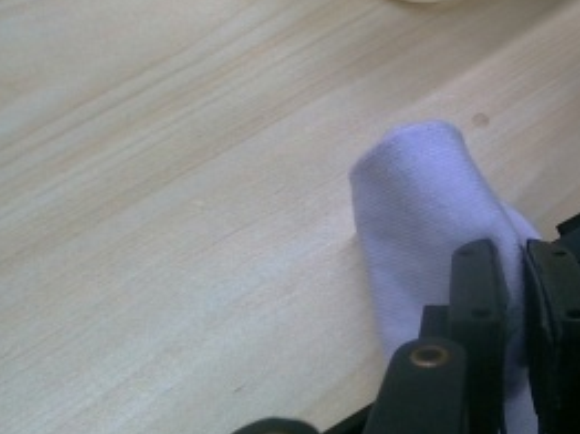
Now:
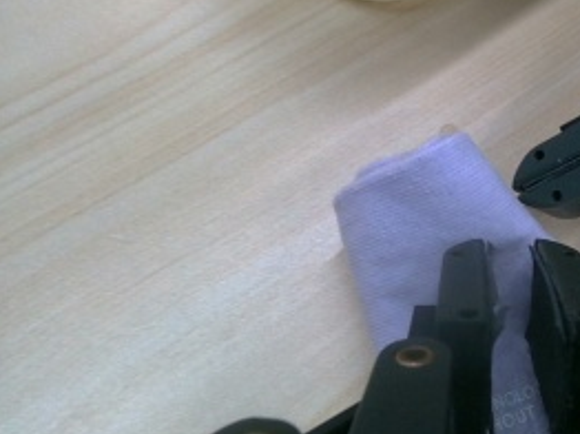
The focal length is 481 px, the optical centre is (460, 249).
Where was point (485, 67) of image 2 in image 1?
[514, 63]
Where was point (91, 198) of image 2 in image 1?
[177, 170]
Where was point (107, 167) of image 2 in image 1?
[189, 144]
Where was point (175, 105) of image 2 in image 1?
[246, 92]
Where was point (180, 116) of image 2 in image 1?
[249, 101]
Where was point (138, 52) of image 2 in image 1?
[214, 45]
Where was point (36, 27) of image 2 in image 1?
[132, 24]
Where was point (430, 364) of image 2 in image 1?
on the gripper
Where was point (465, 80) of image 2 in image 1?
[496, 75]
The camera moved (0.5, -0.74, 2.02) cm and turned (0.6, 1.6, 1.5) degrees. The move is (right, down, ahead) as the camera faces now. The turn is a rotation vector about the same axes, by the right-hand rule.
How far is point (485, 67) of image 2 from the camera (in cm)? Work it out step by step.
Same point in image 1: (514, 63)
Lens distortion: small
Corrected for the turn = (514, 63) rotated by (-0.6, -1.6, -1.5) degrees = (495, 68)
Shift in x = 495 - 485 = 10 px
Pixels from centre = 495 - 460 = 35 px
Depth = (focal length * move right - pixels from centre * move ahead) / shift = (481 * 0.5 - 35 * 2.02) / 10 = (240.5 - 70.7) / 10 = 169.8 / 10 = 17.0 cm
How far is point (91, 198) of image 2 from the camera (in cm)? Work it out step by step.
Same point in image 1: (177, 170)
Lens distortion: small
Corrected for the turn = (177, 170) rotated by (-0.6, -1.6, -1.5) degrees = (157, 182)
Shift in x = 157 - 91 = 66 px
Pixels from centre = 157 - 460 = -303 px
Depth = (focal length * move right - pixels from centre * move ahead) / shift = (481 * 0.5 - (-303) * 2.02) / 66 = (240.5 - (-612.06)) / 66 = 852.56 / 66 = 12.9 cm
